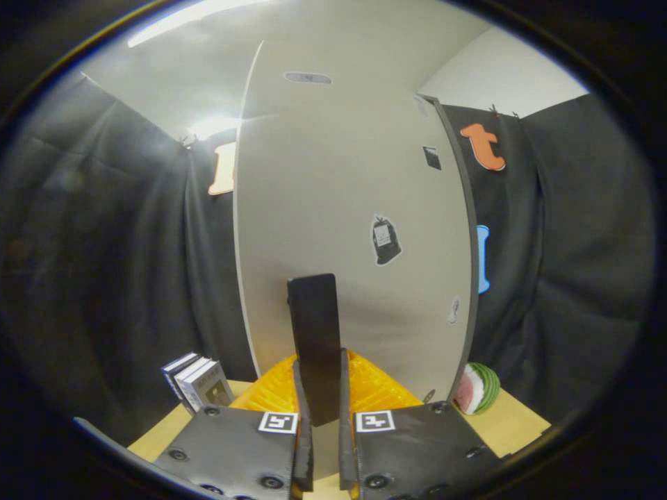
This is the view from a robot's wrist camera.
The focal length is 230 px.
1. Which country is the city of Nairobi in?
Kenya
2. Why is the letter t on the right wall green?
The letter t isn't green; it's orange-red.
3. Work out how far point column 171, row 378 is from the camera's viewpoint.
0.385 m
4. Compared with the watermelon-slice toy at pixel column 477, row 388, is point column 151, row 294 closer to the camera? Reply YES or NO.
NO
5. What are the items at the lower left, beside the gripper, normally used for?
Reading
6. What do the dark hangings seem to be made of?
Fabric
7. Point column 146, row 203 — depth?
0.687 m
